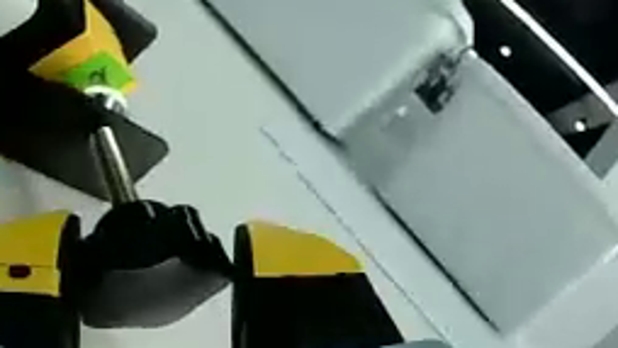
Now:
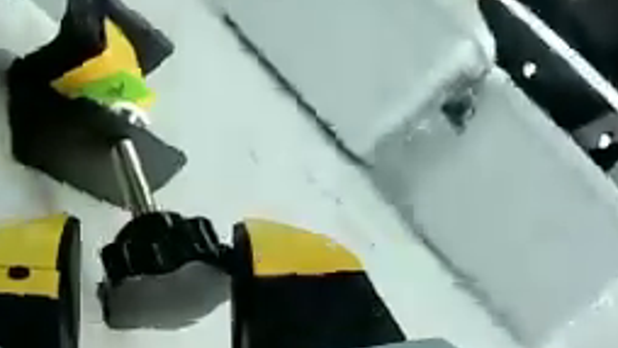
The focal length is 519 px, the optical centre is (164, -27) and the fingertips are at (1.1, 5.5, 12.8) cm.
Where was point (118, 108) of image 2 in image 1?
[93, 92]
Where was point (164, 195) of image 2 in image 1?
[145, 185]
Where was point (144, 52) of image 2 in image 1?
[126, 36]
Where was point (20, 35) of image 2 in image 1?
out of view
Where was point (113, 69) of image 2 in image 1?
[93, 52]
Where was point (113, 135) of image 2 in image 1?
[91, 121]
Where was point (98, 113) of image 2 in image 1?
[74, 98]
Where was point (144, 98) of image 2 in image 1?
[127, 84]
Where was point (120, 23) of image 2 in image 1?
[99, 5]
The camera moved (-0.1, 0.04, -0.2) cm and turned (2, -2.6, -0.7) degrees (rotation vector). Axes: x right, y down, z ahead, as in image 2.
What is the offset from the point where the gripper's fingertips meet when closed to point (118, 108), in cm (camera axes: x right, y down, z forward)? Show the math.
In image 1: (93, 92)
Lens distortion: small
Corrected for the turn = (93, 92) rotated by (-2, 2.6, 0.7) degrees = (115, 110)
Parallax in x = 115 − 118 = -3 px, too small to triangulate
Depth by eye ≈ 17.0 cm
Right of the camera = (x − centre x) × depth ÷ focal length = (118 − 164) × 17.0 ÷ 519 = -1.5 cm
Down from the camera = (y − centre y) × depth ÷ focal length = (108 − (-27)) × 17.0 ÷ 519 = 4.4 cm
Offset = (right, down, depth) − fingertips = (-1.5, 4.4, 17.0) − (1.1, 5.5, 12.8) = (-2.6, -1.1, 4.2) cm
Between the fingers? no
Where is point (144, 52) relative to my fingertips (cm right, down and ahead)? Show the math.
In image 1: (126, 36)
Lens distortion: small
Corrected for the turn = (126, 36) rotated by (-2, 2.6, 0.7) degrees = (149, 54)
Parallax in x = 149 − 144 = 5 px, too small to triangulate
Depth by eye ≈ 20.0 cm
Right of the camera = (x − centre x) × depth ÷ focal length = (144 − 164) × 20.0 ÷ 519 = -0.8 cm
Down from the camera = (y − centre y) × depth ÷ focal length = (52 − (-27)) × 20.0 ÷ 519 = 3.0 cm
Offset = (right, down, depth) − fingertips = (-0.8, 3.0, 20.0) − (1.1, 5.5, 12.8) = (-1.9, -2.5, 7.2) cm
Between the fingers? no
